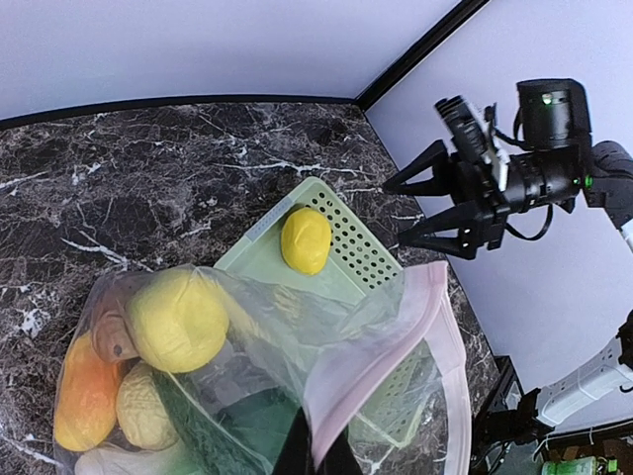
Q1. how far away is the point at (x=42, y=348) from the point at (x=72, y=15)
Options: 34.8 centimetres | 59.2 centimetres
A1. 34.8 centimetres

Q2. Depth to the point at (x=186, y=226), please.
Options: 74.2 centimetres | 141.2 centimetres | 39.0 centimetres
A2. 39.0 centimetres

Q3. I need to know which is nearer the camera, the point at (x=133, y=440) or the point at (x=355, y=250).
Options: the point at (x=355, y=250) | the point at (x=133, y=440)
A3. the point at (x=133, y=440)

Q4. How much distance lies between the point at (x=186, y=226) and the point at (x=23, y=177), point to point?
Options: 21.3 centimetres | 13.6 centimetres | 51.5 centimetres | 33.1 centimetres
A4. 21.3 centimetres

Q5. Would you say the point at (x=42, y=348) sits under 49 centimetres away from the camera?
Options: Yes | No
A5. Yes

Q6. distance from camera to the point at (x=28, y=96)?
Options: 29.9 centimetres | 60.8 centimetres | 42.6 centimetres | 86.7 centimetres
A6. 29.9 centimetres

